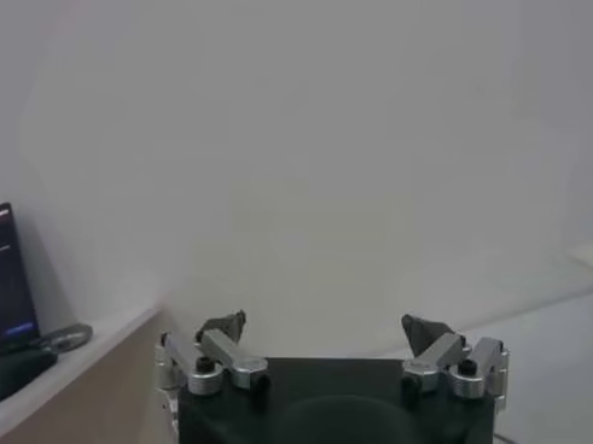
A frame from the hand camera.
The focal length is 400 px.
closer one? the surface at (487, 85) / the surface at (71, 164) -> The surface at (487, 85)
Camera-to-surface at (23, 284) range? Report lengths in mm. -> ~689 millimeters
How far would I have to move to get from the surface at (108, 279) to the surface at (551, 40) in a straight line? Report lengths in mm. -> ~800 millimeters
For the log: distance between the surface at (487, 85) and the surface at (23, 284)? Report lengths in mm. -> ~816 millimeters
I want to know how far the surface at (551, 40) is from the camera. Report lengths in mm. -> ~556 millimeters
The surface at (358, 151) is how far from the camera? Report lengths in mm. -> ~617 millimeters
Between the surface at (358, 151) and the surface at (71, 164), how far is it? Report lengths in mm. -> ~481 millimeters
Camera-to-surface at (89, 188) range? Report lengths in mm. -> ~688 millimeters
